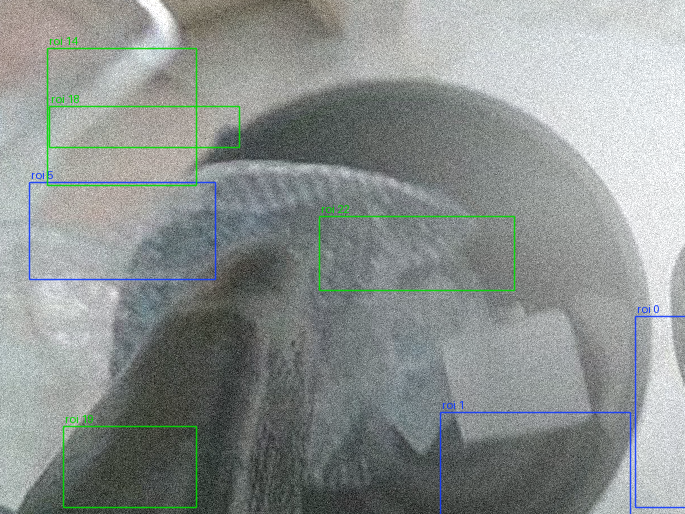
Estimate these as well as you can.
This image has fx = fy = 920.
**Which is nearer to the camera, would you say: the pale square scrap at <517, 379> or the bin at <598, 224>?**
the bin

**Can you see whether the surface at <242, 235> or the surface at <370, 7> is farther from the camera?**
the surface at <370, 7>

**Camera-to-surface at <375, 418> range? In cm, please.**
61.1 cm

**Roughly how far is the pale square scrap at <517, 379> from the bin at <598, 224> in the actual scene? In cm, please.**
21.1 cm

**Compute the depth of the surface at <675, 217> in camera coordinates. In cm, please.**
70.6 cm

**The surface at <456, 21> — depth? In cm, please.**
83.7 cm

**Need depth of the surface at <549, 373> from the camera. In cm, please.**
62.4 cm

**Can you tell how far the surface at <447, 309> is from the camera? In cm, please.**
63.8 cm

